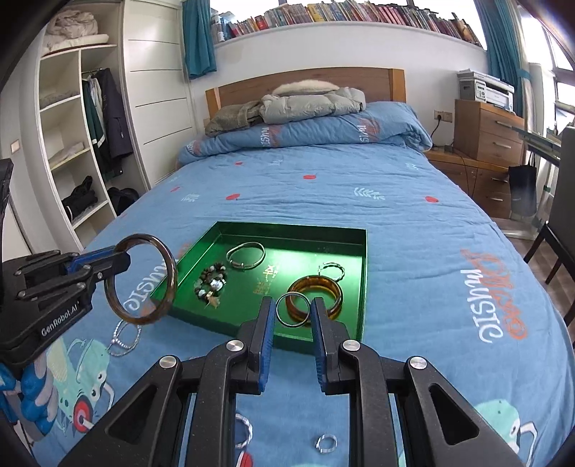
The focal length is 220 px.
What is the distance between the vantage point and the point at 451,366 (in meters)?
0.176

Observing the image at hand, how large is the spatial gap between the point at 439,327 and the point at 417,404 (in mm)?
241

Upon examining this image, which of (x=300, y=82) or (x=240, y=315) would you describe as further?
(x=300, y=82)

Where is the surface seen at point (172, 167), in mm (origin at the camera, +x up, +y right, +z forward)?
(624, -963, 1508)

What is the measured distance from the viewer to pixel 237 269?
1.188 feet

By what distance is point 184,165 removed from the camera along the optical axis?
1250 mm

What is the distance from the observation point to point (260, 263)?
369mm

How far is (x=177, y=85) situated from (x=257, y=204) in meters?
1.732

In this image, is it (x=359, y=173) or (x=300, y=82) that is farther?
(x=300, y=82)

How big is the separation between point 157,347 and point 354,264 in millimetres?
324

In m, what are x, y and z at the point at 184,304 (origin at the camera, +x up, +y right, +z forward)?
(-0.092, -0.168, 0.305)

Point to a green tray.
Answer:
(362,287)

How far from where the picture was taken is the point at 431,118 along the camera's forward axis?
127.3 centimetres

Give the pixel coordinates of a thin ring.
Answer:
(293,309)

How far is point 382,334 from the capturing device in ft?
0.773

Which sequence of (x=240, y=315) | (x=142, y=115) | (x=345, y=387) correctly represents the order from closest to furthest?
(x=345, y=387) < (x=240, y=315) < (x=142, y=115)

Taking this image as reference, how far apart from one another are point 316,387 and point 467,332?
0.666 ft

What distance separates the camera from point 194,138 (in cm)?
129.2

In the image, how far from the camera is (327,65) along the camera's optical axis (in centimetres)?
122.2
